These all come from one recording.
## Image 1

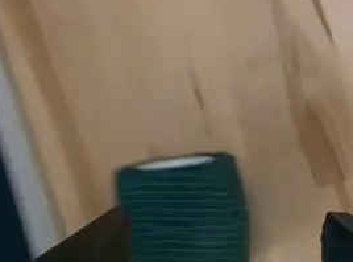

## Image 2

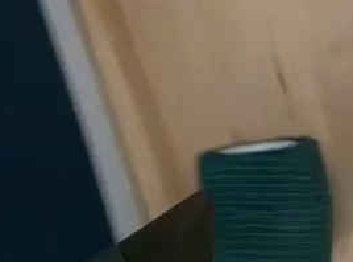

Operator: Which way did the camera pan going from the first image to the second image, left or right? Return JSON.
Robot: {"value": "left"}
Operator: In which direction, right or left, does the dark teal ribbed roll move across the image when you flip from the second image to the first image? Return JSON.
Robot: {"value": "left"}
